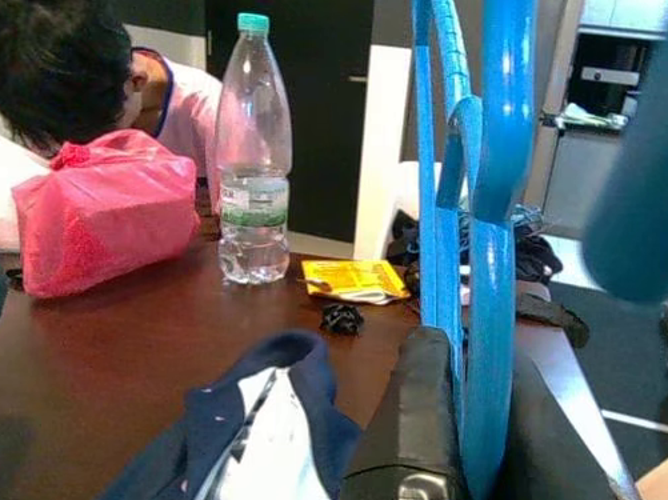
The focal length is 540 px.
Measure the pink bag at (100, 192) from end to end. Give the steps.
Actual size ~ 14.2 cm
Opposite edges: (89, 144), (121, 273)
Size in pixels = sqrt((121 - 89)**2 + (273 - 144)**2) = 133 px
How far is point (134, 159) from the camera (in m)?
0.551
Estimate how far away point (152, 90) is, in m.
0.855
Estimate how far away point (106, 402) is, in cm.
37.6
